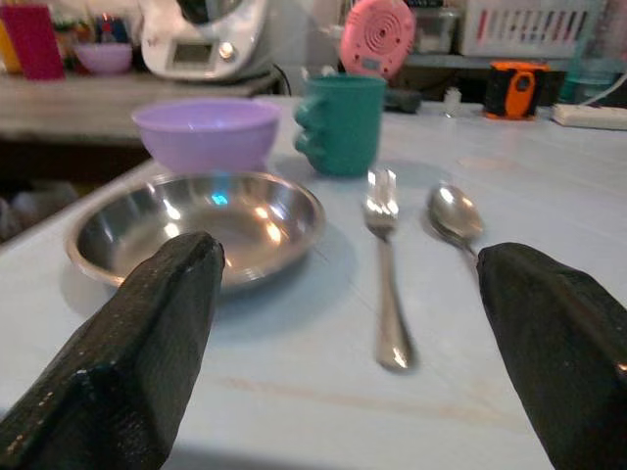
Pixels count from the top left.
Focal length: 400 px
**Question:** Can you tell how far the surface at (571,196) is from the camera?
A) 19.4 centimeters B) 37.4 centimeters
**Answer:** B

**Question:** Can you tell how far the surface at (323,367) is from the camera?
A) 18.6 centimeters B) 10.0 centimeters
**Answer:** A

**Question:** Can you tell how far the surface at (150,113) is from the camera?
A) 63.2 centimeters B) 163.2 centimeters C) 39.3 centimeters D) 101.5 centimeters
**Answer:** C

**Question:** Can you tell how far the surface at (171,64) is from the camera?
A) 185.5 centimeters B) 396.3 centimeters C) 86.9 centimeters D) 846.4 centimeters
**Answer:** C

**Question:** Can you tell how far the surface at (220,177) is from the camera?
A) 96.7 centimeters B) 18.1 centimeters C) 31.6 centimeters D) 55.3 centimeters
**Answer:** C

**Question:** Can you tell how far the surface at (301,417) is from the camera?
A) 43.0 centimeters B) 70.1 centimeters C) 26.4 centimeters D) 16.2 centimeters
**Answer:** D

